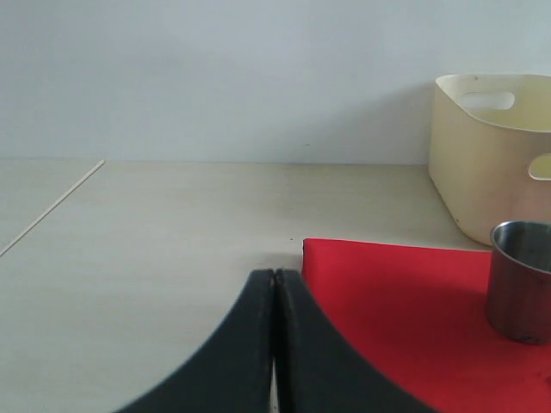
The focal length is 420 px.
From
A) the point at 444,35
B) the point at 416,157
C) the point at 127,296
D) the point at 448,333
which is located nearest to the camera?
the point at 448,333

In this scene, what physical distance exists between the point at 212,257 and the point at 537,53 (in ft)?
1.747

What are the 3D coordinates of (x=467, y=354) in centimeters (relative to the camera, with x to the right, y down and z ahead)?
(15.6, 13.5, 34.4)

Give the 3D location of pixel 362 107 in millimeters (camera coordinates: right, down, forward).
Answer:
(137, -123, 658)

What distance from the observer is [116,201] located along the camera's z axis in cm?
60.3

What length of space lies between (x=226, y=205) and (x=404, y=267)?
255 millimetres

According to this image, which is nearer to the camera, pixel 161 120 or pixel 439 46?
pixel 439 46

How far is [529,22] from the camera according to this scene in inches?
23.12

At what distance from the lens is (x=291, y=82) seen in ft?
2.131

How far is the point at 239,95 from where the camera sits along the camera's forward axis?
2.183ft

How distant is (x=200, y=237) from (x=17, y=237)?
0.221 m

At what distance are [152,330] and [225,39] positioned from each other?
0.425 metres

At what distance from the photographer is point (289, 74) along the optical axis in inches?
25.34

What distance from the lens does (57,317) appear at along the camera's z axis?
40.2 centimetres

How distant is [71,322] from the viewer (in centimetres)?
39.8

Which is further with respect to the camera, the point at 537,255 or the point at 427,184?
the point at 427,184

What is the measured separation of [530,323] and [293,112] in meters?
0.436

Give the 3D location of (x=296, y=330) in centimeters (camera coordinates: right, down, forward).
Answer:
(0.4, 2.8, 8.3)

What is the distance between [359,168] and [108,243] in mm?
396

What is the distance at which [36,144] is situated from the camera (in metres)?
0.733

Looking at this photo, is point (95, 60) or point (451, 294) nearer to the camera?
point (451, 294)

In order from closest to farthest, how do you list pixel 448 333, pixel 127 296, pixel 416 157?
pixel 448 333 < pixel 127 296 < pixel 416 157

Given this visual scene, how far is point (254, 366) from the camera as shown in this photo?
2.81 inches
